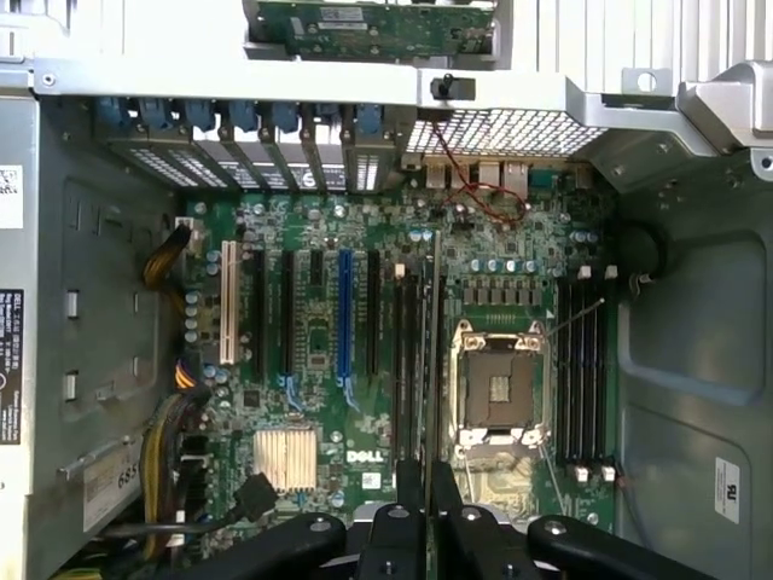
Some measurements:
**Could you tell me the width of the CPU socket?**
76 mm

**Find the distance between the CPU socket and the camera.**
356 mm

